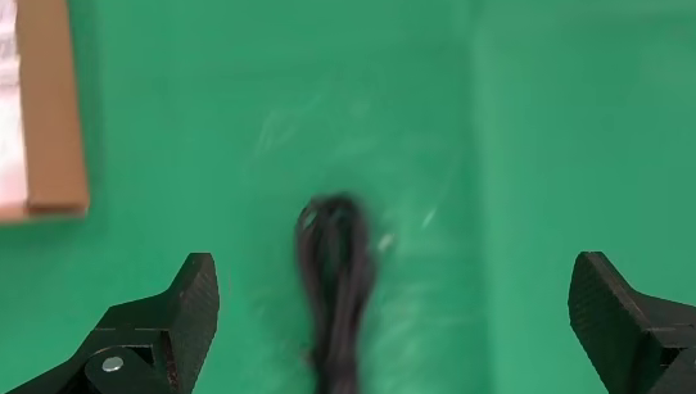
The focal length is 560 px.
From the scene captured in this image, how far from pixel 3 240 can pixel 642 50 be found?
0.376 meters

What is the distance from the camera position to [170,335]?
0.118 meters

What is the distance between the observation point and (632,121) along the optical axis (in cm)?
28.2

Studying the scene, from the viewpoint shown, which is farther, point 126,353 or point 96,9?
point 96,9

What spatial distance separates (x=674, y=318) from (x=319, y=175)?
214 millimetres

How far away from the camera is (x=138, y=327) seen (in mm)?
118

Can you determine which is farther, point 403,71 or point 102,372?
point 403,71

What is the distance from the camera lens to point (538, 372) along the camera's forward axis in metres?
0.293

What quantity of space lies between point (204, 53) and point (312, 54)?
0.201ft

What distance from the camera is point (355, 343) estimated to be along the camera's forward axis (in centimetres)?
30.1

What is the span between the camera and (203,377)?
32.3cm

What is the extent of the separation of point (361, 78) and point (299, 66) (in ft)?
0.114

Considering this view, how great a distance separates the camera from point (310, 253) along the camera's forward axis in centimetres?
30.5

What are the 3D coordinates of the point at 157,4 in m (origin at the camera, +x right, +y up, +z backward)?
(-0.107, 0.107, -0.322)

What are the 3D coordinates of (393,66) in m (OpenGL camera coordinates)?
(0.024, 0.069, -0.301)

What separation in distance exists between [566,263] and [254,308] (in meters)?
0.173

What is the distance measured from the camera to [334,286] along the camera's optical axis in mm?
299

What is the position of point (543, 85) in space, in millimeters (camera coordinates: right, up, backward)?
(101, 57, -289)

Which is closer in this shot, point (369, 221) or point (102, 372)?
point (102, 372)

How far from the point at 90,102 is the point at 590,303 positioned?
29.5 cm

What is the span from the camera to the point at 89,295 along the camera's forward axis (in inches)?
13.13
